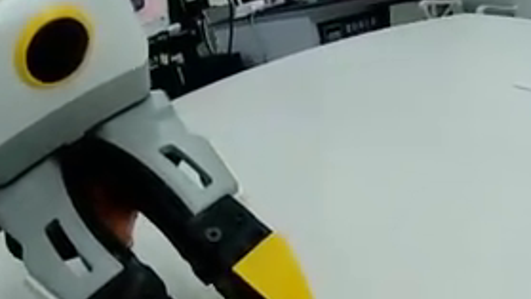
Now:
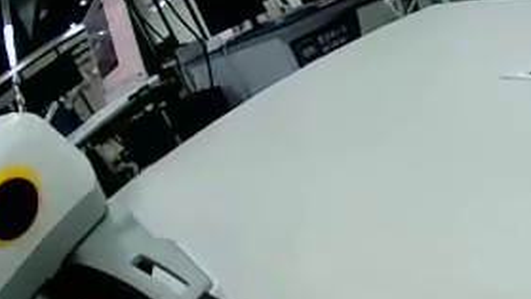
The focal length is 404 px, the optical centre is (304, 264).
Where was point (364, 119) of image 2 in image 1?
[370, 98]
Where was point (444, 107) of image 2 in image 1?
[451, 101]
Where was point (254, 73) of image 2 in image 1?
[276, 46]
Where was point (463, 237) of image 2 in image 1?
[441, 216]
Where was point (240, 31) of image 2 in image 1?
[272, 3]
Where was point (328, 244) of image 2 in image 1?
[305, 201]
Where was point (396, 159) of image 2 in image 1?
[392, 137]
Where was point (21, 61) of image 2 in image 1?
out of view
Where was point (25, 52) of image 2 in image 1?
out of view
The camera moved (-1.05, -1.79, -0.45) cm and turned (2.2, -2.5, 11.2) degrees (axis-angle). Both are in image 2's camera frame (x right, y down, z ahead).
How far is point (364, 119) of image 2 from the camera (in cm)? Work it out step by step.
Match in image 1: (370, 98)
Lens distortion: too large to triangulate
Depth ≈ 40.5 cm
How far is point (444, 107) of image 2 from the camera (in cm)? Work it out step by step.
Match in image 1: (451, 101)
Lens distortion: too large to triangulate
Depth ≈ 35.6 cm
